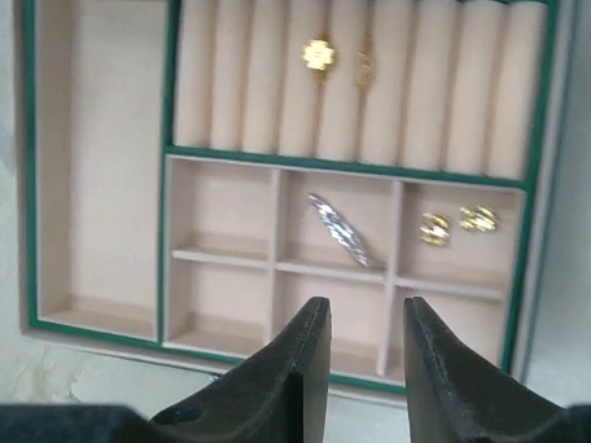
Q: How far is the spot at (423, 279) from where the picture was taken? Answer in a sentence.
A: Judging by eye, the spot at (423, 279) is 8.6 in from the camera.
Q: How far is the spot at (502, 145) from where the picture was taken? Answer in a sentence.
A: Judging by eye, the spot at (502, 145) is 7.8 in from the camera.
Q: How far is the spot at (293, 185) from where the picture was taken? Answer in a sentence.
A: Judging by eye, the spot at (293, 185) is 9.3 in from the camera.
Q: How far is the spot at (573, 64) from where the picture was taken? Answer in a sentence.
A: Judging by eye, the spot at (573, 64) is 9.3 in from the camera.
Q: How far is the spot at (340, 297) from where the picture was taken? Answer in a sentence.
A: Judging by eye, the spot at (340, 297) is 9.4 in from the camera.
Q: How far is the spot at (323, 80) from where the picture was taken? Answer in a sentence.
A: Judging by eye, the spot at (323, 80) is 8.6 in from the camera.
Q: How far off is the spot at (455, 207) from whoever took this picture? Answer in a sentence.
A: Looking through the camera, the spot at (455, 207) is about 8.5 in away.
